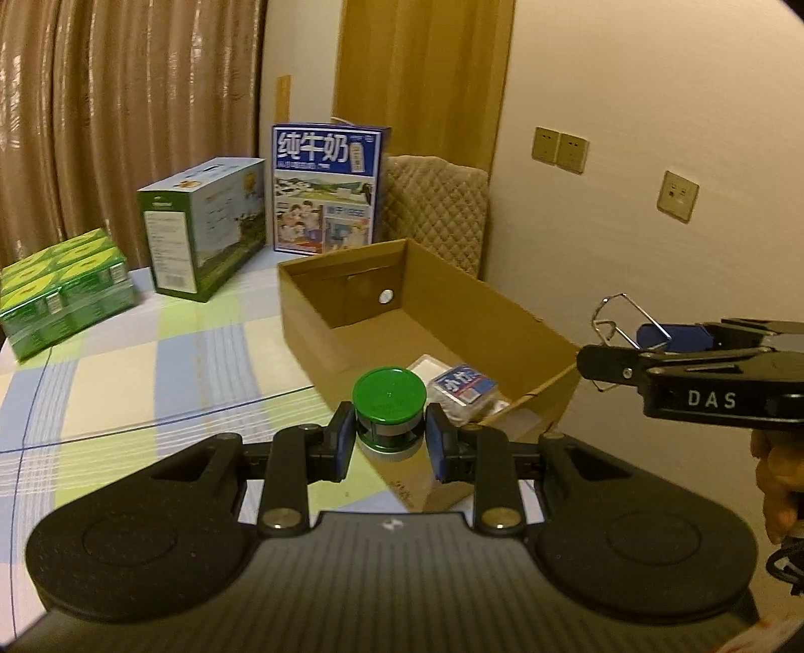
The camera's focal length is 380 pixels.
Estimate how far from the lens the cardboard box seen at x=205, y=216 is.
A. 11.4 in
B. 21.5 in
B
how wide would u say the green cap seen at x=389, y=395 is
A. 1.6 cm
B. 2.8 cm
B
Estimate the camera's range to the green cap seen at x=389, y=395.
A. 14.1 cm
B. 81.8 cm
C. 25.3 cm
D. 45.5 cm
A
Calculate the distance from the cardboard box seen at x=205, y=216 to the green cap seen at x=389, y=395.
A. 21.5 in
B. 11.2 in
A
